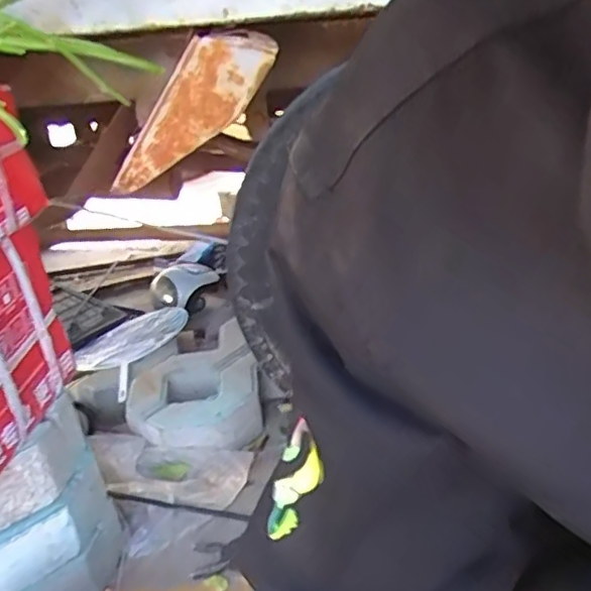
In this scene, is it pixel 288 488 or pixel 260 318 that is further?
pixel 260 318

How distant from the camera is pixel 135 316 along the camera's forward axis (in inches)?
50.00

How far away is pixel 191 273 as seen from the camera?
130.4 centimetres

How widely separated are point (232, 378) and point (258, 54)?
1.613 ft

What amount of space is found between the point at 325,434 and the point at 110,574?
607 millimetres

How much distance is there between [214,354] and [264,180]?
413 mm

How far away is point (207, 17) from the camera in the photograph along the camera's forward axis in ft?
2.10

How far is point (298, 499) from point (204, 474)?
58.7 cm

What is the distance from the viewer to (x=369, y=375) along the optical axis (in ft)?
0.78

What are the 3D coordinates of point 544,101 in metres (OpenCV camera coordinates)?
(0.077, -0.060, 0.190)

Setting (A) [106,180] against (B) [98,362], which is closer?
(B) [98,362]

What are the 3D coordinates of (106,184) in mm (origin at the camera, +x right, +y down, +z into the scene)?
(-370, -218, 1201)

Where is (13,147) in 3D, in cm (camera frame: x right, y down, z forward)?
(-27.5, -14.4, 59.9)

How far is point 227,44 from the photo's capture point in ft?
2.18

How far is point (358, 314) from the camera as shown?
0.22m

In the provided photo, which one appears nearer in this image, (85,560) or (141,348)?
(85,560)

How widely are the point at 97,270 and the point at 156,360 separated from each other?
563mm

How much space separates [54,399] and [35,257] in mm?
160

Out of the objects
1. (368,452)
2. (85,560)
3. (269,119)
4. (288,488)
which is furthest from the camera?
(269,119)

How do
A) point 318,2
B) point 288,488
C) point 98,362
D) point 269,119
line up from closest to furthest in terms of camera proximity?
1. point 288,488
2. point 318,2
3. point 269,119
4. point 98,362

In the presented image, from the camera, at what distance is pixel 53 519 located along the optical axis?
0.65 meters

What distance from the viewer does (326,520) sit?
0.29 meters

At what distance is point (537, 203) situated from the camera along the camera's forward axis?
0.20 m
